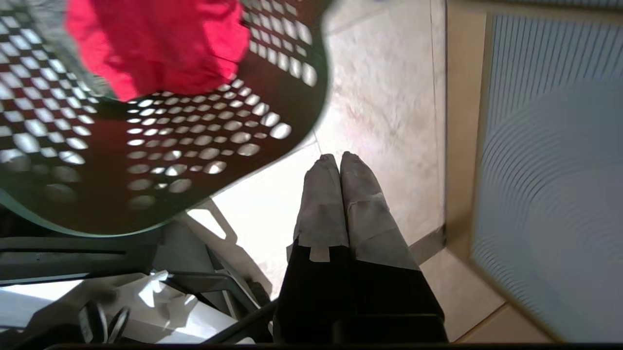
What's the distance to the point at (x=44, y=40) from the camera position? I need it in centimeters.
Maybe 40.7 cm.
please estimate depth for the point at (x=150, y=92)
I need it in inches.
Roughly 19.1 in from the viewpoint.
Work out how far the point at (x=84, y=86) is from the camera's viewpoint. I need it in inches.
That's 17.5 in.
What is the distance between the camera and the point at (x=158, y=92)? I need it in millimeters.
The point at (x=158, y=92) sits about 487 mm away.
